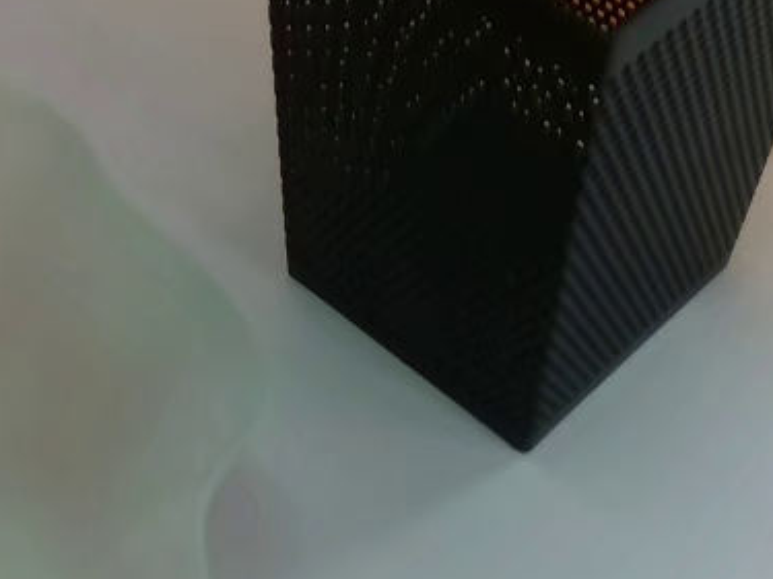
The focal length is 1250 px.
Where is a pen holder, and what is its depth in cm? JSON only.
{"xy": [539, 56], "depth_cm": 18.0}
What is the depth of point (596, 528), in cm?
24.7
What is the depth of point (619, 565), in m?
0.242
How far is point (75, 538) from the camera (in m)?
0.245
